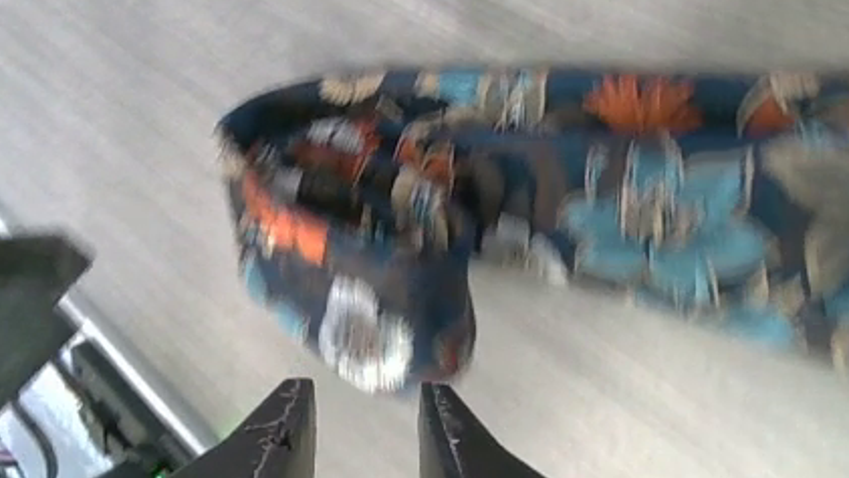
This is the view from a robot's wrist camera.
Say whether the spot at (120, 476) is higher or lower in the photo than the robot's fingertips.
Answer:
lower
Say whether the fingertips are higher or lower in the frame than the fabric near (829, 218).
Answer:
lower
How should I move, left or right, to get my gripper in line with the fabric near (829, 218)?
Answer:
right
